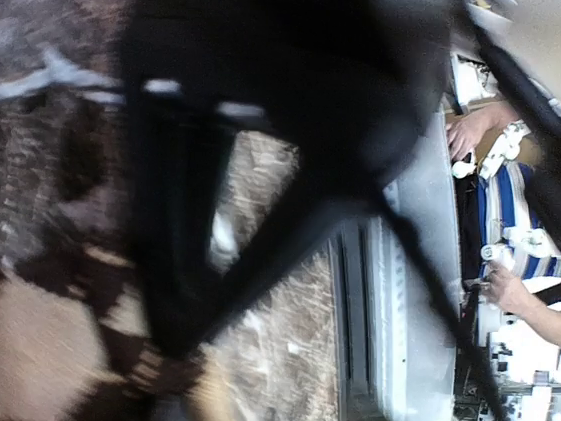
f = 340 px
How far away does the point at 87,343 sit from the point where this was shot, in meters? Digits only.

0.073

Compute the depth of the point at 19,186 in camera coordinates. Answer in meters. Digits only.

0.066

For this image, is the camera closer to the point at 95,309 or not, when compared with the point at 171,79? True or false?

False

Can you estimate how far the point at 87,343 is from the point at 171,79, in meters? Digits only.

0.067

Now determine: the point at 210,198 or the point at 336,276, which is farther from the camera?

point at 336,276

